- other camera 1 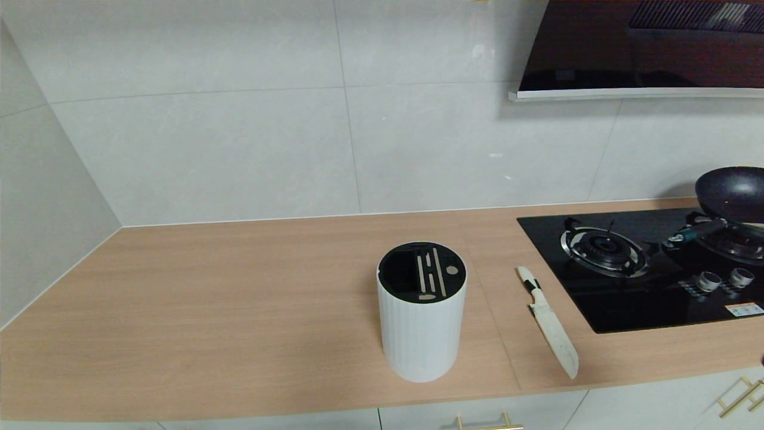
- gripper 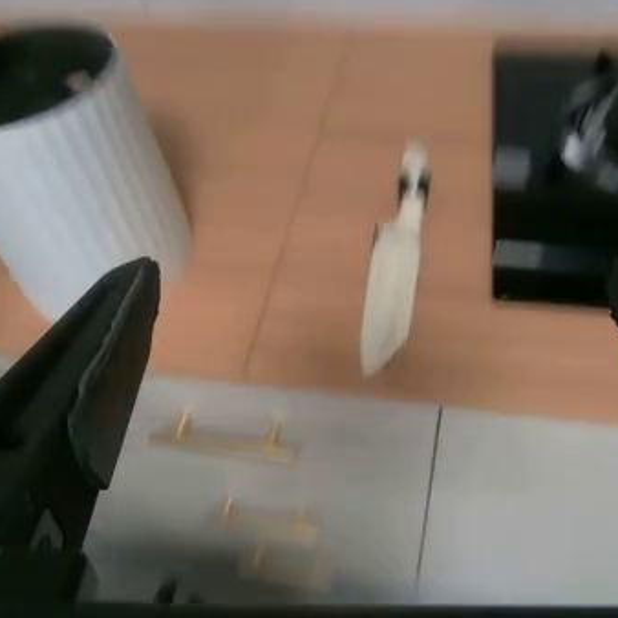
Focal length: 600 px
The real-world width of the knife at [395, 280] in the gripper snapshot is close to four centimetres.
